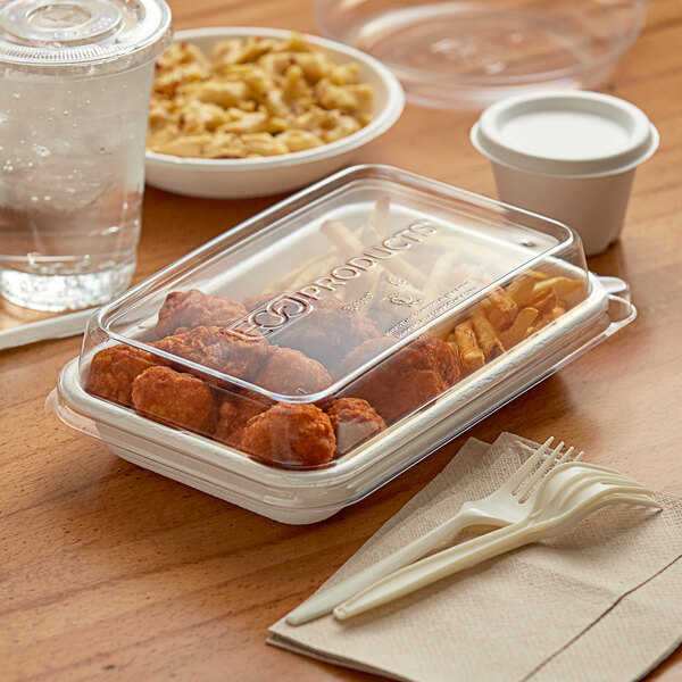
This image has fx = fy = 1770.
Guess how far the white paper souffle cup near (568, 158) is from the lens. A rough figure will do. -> 824 millimetres.
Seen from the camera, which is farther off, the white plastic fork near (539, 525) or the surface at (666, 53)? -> The surface at (666, 53).
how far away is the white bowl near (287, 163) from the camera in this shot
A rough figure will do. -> 856 millimetres.
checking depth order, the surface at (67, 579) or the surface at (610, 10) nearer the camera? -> The surface at (67, 579).
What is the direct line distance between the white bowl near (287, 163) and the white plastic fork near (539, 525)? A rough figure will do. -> 275 millimetres.
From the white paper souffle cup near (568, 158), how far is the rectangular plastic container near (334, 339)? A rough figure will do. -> 195 millimetres.
